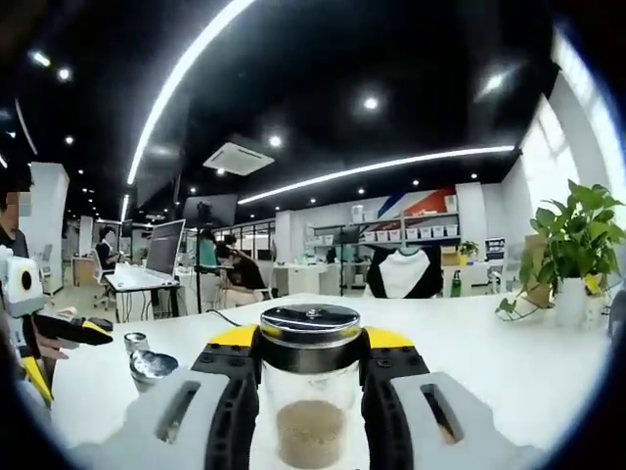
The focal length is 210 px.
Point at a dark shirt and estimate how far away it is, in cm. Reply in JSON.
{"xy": [245, 274], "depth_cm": 224.0}
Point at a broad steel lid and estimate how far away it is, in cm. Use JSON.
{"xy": [309, 325], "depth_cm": 9.0}
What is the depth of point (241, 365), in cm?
6.4
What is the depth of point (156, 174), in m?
0.68
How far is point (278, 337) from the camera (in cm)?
8.8
